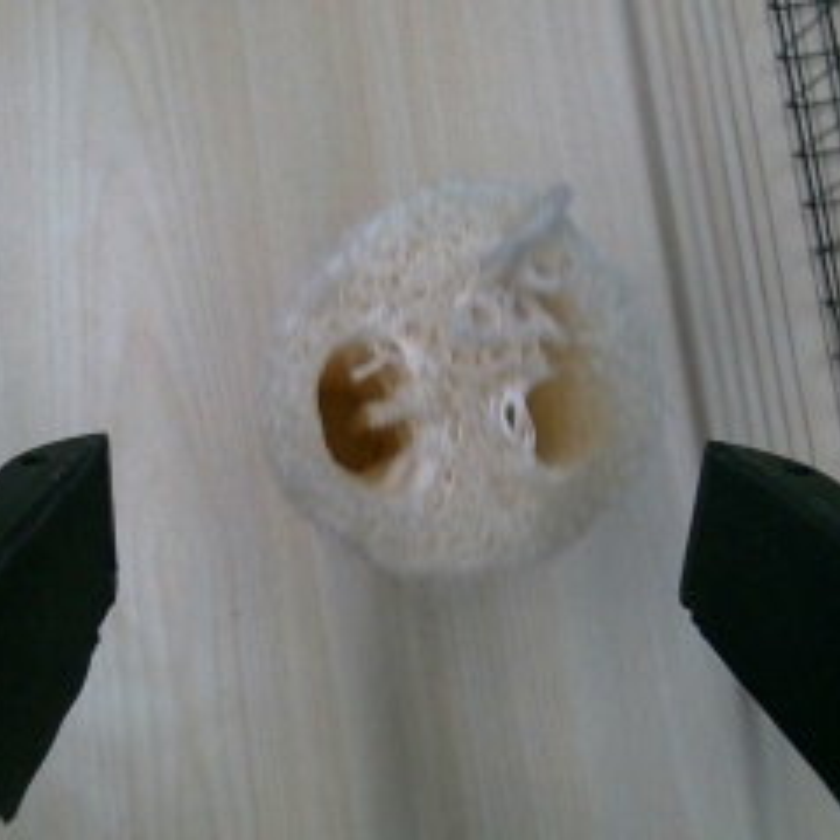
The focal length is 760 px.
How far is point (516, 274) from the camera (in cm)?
11.8
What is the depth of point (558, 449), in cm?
12.5
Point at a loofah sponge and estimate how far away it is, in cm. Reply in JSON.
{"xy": [456, 393], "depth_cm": 12.1}
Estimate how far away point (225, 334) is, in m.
0.198
